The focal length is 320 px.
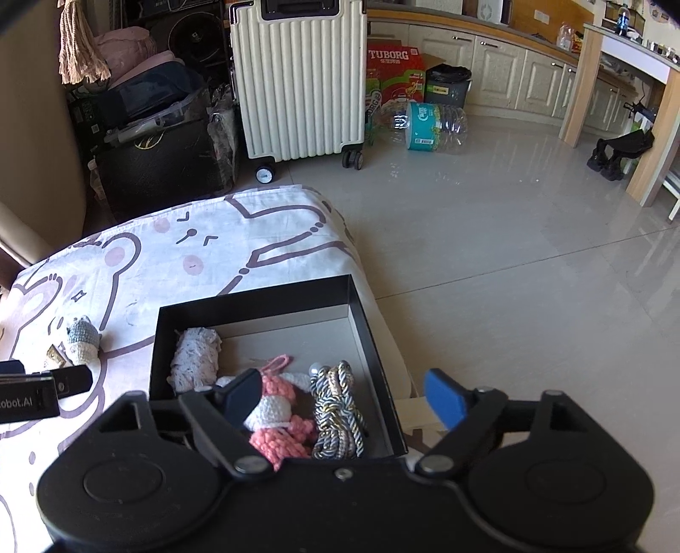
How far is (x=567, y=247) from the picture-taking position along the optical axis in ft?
2.347

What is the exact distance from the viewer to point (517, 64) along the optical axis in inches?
44.60

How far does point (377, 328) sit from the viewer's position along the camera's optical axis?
37.0 centimetres

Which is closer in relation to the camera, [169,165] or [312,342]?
[312,342]

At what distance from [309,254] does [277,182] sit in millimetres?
543

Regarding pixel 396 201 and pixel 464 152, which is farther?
pixel 464 152

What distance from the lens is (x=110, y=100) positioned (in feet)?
1.889

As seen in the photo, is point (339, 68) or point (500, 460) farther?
point (339, 68)

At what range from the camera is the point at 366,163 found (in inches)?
36.90

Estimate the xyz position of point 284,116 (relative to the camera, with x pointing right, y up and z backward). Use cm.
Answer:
(-16.5, 48.1, -74.4)

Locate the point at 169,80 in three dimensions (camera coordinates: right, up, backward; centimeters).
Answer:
(-48.2, 58.4, -61.3)

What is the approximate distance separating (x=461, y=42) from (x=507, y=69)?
1.074ft

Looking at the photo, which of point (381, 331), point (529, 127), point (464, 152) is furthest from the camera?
point (529, 127)

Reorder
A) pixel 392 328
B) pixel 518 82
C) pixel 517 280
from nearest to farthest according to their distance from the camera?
pixel 392 328
pixel 517 280
pixel 518 82

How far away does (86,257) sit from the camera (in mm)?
426

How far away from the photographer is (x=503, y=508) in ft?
0.133

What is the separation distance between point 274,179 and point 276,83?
289 millimetres

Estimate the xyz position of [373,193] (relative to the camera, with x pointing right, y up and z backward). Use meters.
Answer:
(0.073, 0.276, -0.826)

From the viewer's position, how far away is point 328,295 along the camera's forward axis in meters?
0.322

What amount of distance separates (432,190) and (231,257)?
2.071 feet

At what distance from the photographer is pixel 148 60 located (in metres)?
0.557

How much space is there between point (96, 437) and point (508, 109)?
1911 millimetres

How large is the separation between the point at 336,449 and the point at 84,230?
3.244 ft
